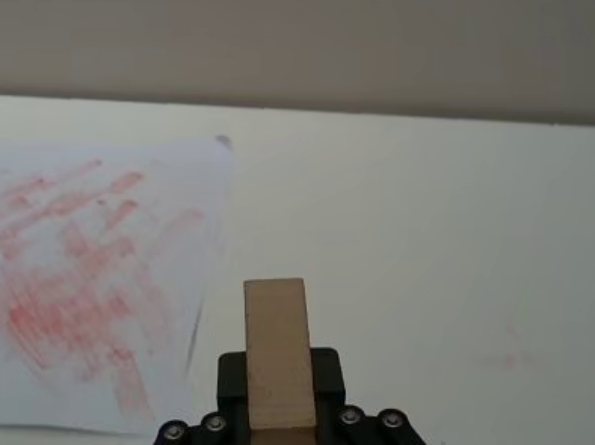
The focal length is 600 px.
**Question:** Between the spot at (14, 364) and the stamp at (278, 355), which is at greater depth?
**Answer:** I'd go with the spot at (14, 364).

